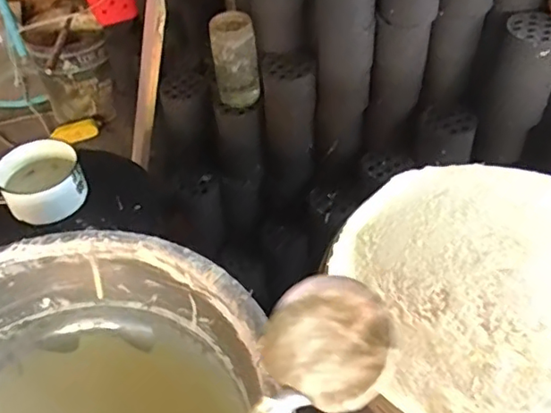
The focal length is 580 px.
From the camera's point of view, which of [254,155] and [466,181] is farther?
[254,155]

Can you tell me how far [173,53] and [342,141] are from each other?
700 mm

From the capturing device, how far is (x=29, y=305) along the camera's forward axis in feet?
2.926

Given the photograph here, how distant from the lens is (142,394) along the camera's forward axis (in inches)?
35.60

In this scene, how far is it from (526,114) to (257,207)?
1.841 ft

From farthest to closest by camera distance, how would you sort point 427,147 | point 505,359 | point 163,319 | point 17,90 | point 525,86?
1. point 17,90
2. point 427,147
3. point 525,86
4. point 163,319
5. point 505,359

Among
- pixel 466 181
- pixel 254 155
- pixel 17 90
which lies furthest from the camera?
pixel 17 90

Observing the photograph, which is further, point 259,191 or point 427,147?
point 259,191

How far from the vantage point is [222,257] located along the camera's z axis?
51.84 inches

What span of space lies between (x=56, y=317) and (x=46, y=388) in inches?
4.25

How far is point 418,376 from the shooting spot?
0.534 metres

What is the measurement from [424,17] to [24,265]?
761 mm

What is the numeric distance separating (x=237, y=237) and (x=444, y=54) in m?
0.570

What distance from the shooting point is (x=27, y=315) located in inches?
35.40

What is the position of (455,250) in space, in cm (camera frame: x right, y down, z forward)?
(19.4, 4.8, 63.2)

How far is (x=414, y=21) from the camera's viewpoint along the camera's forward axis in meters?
1.004

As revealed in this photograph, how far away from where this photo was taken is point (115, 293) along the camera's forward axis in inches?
35.48

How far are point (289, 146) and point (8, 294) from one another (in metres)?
0.594

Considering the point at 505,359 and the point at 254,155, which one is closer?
the point at 505,359

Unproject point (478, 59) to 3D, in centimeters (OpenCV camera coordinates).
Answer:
(36.9, -26.8, 106.8)

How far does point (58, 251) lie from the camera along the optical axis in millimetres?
861

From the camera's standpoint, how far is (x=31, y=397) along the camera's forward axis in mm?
892

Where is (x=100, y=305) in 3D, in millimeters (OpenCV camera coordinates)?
(-275, 155, 916)
